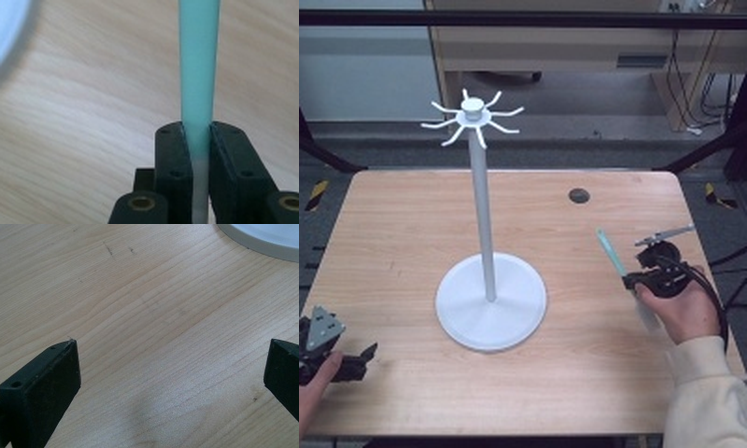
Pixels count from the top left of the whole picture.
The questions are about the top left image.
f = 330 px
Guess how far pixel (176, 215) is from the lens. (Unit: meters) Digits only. 0.076
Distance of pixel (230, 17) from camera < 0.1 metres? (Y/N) N
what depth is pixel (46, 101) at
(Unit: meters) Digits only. 0.212
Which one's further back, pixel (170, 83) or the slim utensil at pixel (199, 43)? pixel (170, 83)
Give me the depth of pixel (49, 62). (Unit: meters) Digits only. 0.222
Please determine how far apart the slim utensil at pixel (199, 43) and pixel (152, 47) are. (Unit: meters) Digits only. 0.134
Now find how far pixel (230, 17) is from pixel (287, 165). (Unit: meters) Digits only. 0.101
